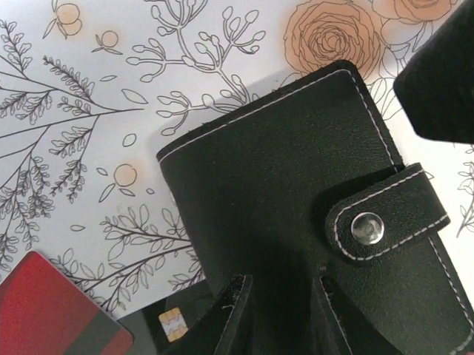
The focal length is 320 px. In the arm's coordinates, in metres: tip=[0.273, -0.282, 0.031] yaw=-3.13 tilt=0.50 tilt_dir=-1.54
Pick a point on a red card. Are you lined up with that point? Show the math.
Red card: pixel (39, 317)
Going straight down, the gripper lands at: (284, 285)
Error right in the picture ≈ -0.095 m
Error up in the picture ≈ -0.016 m
Picture right, in the arm's axes = (cos(yaw), sin(yaw)) = (cos(-3.13), sin(-3.13)) = (-1.000, -0.012)
Picture up, in the arm's axes = (-sin(yaw), cos(yaw)) = (0.012, -1.000)
Move = error right * picture right + error up * picture up = -0.095 * (-1.000, -0.012) + (-0.016) * (0.012, -1.000) = (0.095, 0.017) m
Goal = tip + move = (0.273, -0.282) + (0.095, 0.017) = (0.368, -0.265) m
Length of the move = sqrt(0.095^2 + 0.017^2) = 0.097 m
Lined up (within 0.02 m)? 0.097 >= 0.02, so no
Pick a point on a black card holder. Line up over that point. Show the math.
Black card holder: pixel (288, 166)
Going straight down, the gripper lands at: (284, 285)
Error right in the picture ≈ 0.002 m
Error up in the picture ≈ 0.039 m
Picture right, in the arm's axes = (cos(yaw), sin(yaw)) = (cos(-3.13), sin(-3.13)) = (-1.000, -0.012)
Picture up, in the arm's axes = (-sin(yaw), cos(yaw)) = (0.012, -1.000)
Move = error right * picture right + error up * picture up = 0.002 * (-1.000, -0.012) + 0.039 * (0.012, -1.000) = (-0.002, -0.039) m
Goal = tip + move = (0.273, -0.282) + (-0.002, -0.039) = (0.271, -0.321) m
Length of the move = sqrt((-0.002)^2 + (-0.039)^2) = 0.039 m
Already lined up (within 0.02 m)? 0.039 >= 0.02, so no
